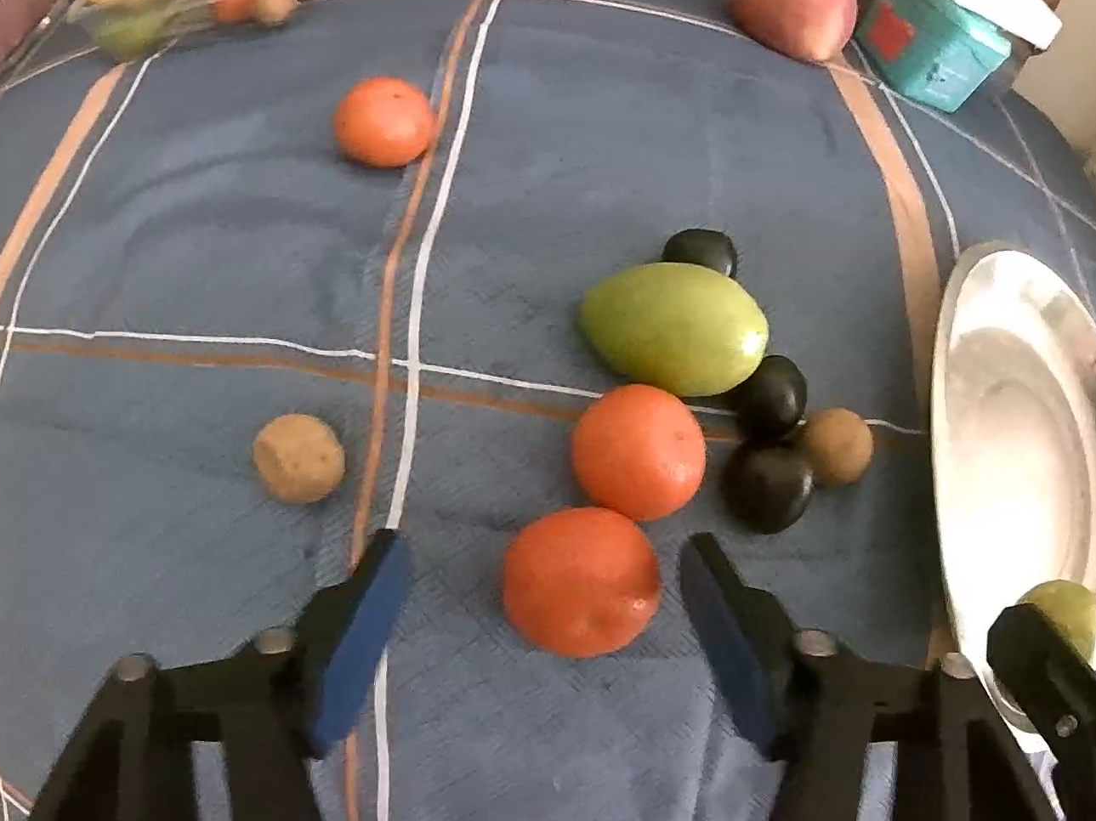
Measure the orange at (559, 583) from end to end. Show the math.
True size ≈ 3.9 cm
Endpoints: (503, 583), (660, 583)
Apparent size = 660 - 503 = 157 px
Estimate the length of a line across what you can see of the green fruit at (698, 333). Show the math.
True size ≈ 5.6 cm
Endpoints: (586, 295), (761, 355)
Apparent size = √((761 - 586)² + (355 - 295)²) = 185 px
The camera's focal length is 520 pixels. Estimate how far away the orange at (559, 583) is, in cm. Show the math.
Distance from the camera = focal length × true size / apparent size = 520 × 3.9 / 157 = 12.9 cm
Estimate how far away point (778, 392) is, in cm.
15.1
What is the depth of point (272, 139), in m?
0.18
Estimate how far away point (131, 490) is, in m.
0.14
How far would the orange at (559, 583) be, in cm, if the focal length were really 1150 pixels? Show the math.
Distance from the camera = focal length × true size / apparent size = 1150 × 3.9 / 157 = 28.6 cm
